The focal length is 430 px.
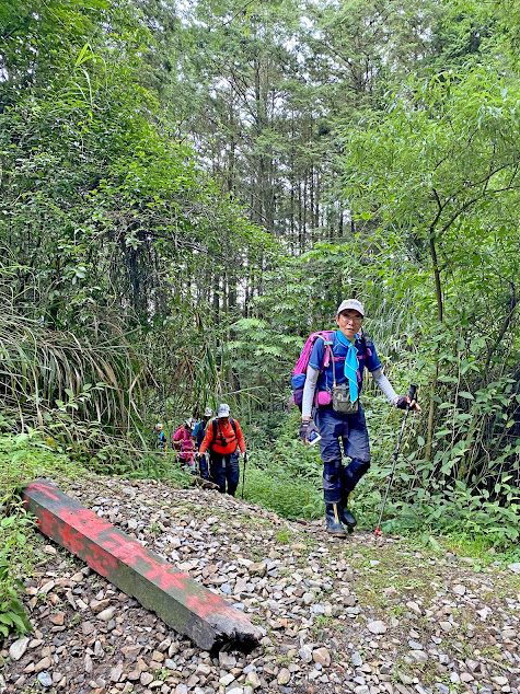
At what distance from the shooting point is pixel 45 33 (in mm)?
6794

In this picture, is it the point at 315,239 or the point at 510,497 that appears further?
the point at 315,239

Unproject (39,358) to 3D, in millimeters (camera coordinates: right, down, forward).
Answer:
(-2513, 131, 4921)

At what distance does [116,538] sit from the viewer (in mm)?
2742

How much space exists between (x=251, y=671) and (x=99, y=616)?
876mm

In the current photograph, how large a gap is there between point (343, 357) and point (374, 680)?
236cm

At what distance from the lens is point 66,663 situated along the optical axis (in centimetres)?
207

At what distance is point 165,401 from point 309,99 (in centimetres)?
1316

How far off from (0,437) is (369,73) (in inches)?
620

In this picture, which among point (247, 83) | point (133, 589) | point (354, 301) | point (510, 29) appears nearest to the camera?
point (133, 589)

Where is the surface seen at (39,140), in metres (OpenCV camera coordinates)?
(-3.08, -2.89, 6.03)

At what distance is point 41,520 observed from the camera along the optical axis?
2.90 meters

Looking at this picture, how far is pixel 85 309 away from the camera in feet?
18.8

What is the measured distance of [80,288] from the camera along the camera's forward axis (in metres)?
5.64

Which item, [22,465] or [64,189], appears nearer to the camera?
[22,465]

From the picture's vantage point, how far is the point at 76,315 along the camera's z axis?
18.9 feet

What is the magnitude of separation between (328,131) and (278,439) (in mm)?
10981

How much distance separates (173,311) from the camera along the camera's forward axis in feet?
21.7

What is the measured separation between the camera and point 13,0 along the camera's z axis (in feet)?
19.8

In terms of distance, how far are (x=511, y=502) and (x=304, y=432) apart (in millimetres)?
2307

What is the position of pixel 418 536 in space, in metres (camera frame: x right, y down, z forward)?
(1.49, 1.78, 4.03)

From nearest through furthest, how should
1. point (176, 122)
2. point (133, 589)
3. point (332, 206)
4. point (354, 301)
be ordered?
1. point (133, 589)
2. point (354, 301)
3. point (176, 122)
4. point (332, 206)
